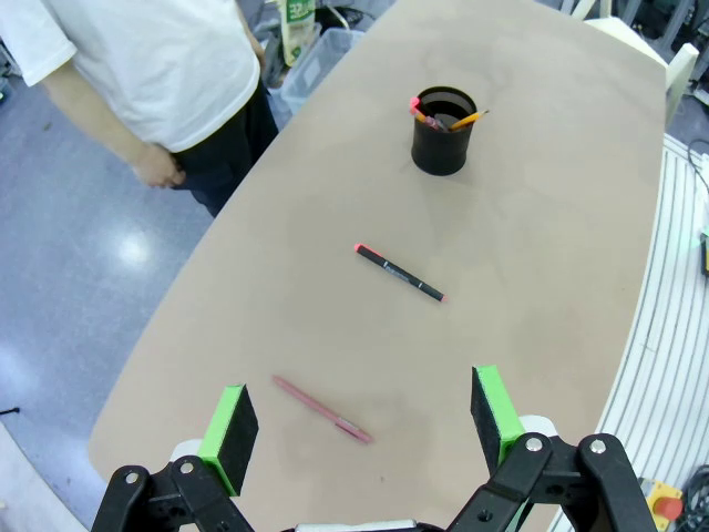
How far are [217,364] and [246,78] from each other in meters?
0.598

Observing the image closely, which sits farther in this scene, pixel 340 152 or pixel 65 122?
pixel 65 122

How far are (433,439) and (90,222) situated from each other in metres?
2.050

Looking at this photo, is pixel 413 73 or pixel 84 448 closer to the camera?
pixel 413 73

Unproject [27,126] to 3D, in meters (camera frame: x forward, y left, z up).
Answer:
(2.166, 2.511, 1.111)

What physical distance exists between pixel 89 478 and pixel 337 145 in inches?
70.13

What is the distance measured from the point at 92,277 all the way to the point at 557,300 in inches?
76.76

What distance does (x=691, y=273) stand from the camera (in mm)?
604

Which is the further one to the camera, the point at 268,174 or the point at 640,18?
the point at 640,18

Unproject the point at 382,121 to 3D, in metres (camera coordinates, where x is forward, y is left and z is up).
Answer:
(0.606, -0.042, 0.239)

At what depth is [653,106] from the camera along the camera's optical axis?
1.913ft

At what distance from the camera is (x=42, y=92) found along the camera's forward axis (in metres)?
2.292

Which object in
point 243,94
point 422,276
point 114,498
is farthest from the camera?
point 243,94

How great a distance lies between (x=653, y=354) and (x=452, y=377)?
0.423m

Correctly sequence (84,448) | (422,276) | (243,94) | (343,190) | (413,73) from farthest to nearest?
(84,448)
(243,94)
(413,73)
(343,190)
(422,276)

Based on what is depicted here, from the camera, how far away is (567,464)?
0.089m

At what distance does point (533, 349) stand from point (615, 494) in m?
0.432

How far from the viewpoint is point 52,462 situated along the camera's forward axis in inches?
54.12

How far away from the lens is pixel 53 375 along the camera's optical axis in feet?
4.984

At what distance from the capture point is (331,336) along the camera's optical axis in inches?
19.70

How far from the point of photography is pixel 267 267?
539mm

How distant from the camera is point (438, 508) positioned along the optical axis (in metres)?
0.416

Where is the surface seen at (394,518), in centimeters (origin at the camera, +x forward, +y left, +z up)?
(41.7, -4.6, -29.3)
